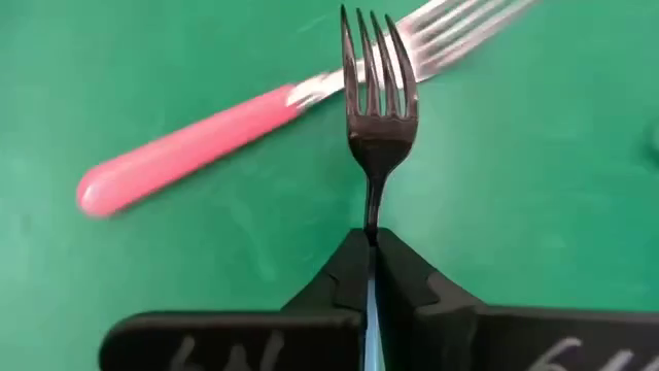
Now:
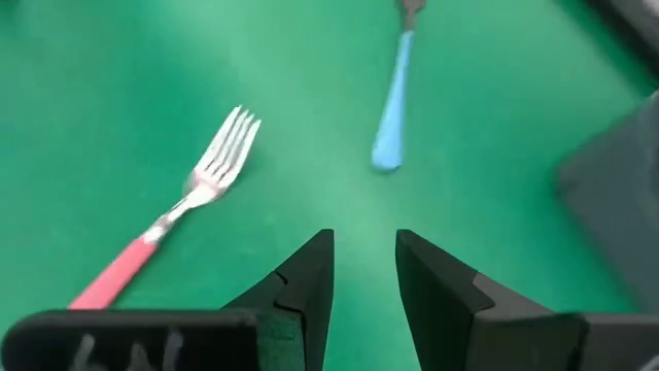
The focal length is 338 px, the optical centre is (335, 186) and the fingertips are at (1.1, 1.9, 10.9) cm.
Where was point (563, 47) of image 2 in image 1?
out of view
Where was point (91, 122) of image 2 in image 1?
out of view
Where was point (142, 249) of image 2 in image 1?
[275, 112]
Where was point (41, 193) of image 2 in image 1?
out of view
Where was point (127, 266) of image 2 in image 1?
[244, 125]
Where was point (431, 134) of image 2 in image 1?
out of view
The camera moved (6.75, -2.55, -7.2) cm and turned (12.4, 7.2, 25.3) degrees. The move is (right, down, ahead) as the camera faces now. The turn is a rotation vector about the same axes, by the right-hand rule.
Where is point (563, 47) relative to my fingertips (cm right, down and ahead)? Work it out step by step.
Match in image 1: out of view, so can't triangulate
Depth ≈ 26.2 cm
Right of the camera ≈ 17.9 cm
Down from the camera ≈ -10.9 cm
From the fingertips = (right, down, depth) − fingertips = (17.9, -10.9, 26.2) − (1.1, 1.9, 10.9) = (16.8, -12.8, 15.3) cm
Is that point where the fingertips would close? no
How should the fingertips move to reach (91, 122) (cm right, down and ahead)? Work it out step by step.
Match in image 1: out of view, so can't triangulate
Depth ≈ 23.9 cm
Right of the camera ≈ -17.6 cm
Down from the camera ≈ -4.6 cm
From the fingertips = (right, down, depth) − fingertips = (-17.6, -4.6, 23.9) − (1.1, 1.9, 10.9) = (-18.7, -6.5, 13.0) cm
Is that point where the fingertips would close? no
